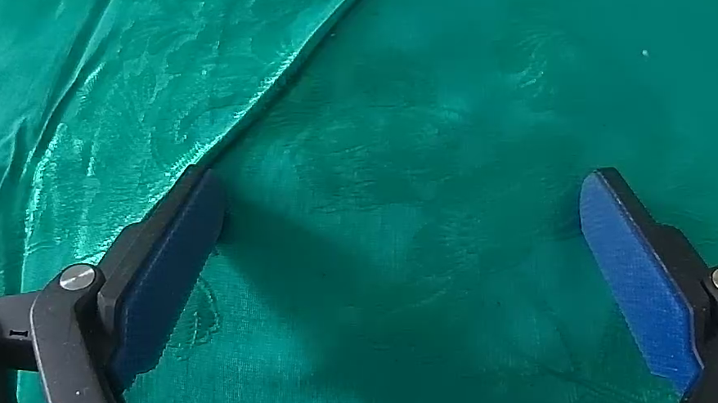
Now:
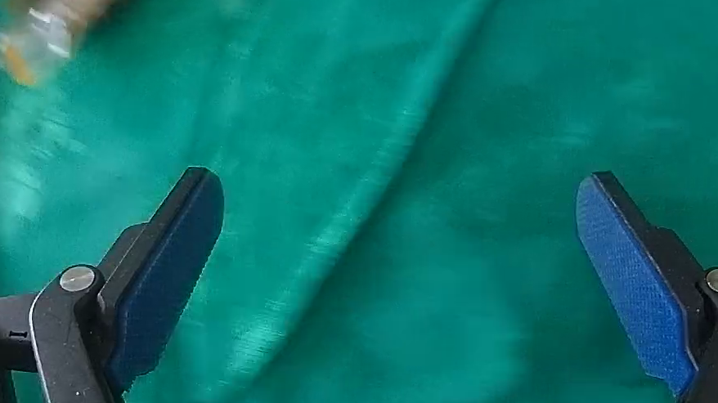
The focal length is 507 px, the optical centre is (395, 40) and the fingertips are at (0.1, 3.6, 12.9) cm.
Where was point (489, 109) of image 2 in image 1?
[367, 68]
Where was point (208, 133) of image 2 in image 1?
[86, 43]
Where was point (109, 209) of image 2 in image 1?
out of view
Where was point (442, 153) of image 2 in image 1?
[308, 102]
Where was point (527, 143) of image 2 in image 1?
[402, 110]
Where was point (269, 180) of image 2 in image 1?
[134, 98]
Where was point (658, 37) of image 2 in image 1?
[556, 36]
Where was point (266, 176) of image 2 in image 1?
[131, 94]
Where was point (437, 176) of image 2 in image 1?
[300, 125]
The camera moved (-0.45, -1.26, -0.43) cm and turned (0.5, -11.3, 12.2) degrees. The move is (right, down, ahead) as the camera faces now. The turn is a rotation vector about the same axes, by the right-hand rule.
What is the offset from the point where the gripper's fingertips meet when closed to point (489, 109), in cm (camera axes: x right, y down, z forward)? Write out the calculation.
In image 1: (367, 68)
Lens distortion: small
Corrected for the turn = (367, 68) rotated by (-0.5, 11.3, -12.2) degrees = (474, 67)
Parallax in y = 67 − 109 = -42 px
Pixels from centre = 67 − 40 = 27 px
Depth = (focal length × move down − pixels from centre × move ahead) ÷ parallax = (507 × (-1.26) − 27 × (-0.43)) ÷ (-42) = (-638.82 − (-11.61)) ÷ (-42) = -627.21 ÷ (-42) = 14.9 cm
Right of the camera = (x − centre x) × depth ÷ focal length = (489 − 395) × 14.9 ÷ 507 = 2.8 cm
Down from the camera = (y − centre y) × depth ÷ focal length = (109 − 40) × 14.9 ÷ 507 = 2.0 cm
From the fingertips = (right, down, depth) − fingertips = (2.8, 2.0, 14.9) − (0.1, 3.6, 12.9) = (2.7, -1.6, 2.0) cm
Between the fingers? no
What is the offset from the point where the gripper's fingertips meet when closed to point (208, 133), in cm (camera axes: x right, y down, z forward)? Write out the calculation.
In image 1: (86, 43)
Lens distortion: large, but it has little effect on this depth
Corrected for the turn = (86, 43) rotated by (-0.5, 11.3, -12.2) degrees = (216, 96)
Parallax in y = 96 − 133 = -37 px
Pixels from centre = 96 − 40 = 56 px
Depth = (focal length × move down − pixels from centre × move ahead) ÷ parallax = (507 × (-1.26) − 56 × (-0.43)) ÷ (-37) = (-638.82 − (-24.08)) ÷ (-37) = -614.74 ÷ (-37) = 16.6 cm
Right of the camera ≈ -6.5 cm
Down from the camera ≈ 3.3 cm
From the fingertips = (right, down, depth) − fingertips = (-6.5, 3.3, 16.6) − (0.1, 3.6, 12.9) = (-6.6, -0.3, 3.7) cm
Between the fingers? no
